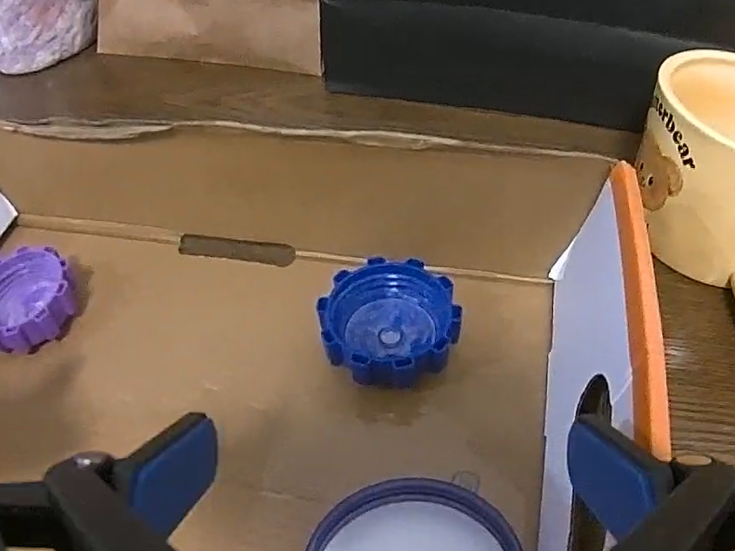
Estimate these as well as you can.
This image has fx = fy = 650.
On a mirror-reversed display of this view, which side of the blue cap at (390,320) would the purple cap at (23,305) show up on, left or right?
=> Right.
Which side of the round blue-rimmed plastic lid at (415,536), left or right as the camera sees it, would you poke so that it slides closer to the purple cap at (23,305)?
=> Right.
